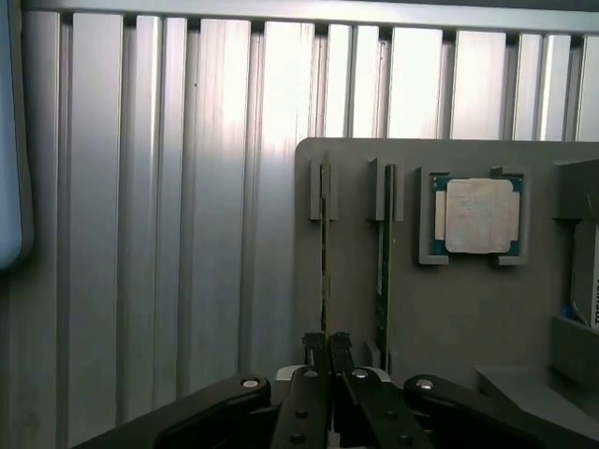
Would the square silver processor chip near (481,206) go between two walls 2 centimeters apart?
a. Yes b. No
b. No
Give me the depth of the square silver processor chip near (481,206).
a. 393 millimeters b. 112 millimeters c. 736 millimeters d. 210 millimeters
d. 210 millimeters
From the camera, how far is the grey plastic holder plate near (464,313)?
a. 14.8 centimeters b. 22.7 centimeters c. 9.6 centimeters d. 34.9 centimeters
b. 22.7 centimeters
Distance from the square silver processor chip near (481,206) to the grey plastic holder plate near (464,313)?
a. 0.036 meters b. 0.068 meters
b. 0.068 meters
